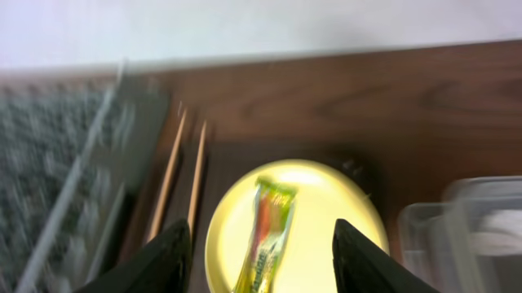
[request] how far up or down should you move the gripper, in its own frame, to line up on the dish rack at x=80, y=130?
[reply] Down 8.4 cm
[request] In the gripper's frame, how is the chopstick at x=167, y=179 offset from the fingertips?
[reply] Left 12.4 cm; down 11.8 cm; forward 23.1 cm
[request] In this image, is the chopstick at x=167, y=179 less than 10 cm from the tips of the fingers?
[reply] nope
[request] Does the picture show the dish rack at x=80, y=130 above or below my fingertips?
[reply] Above
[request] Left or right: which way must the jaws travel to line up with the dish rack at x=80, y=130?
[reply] Left!
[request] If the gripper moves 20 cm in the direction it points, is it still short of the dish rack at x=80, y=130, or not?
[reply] yep
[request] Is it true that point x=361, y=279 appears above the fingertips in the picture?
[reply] Nope
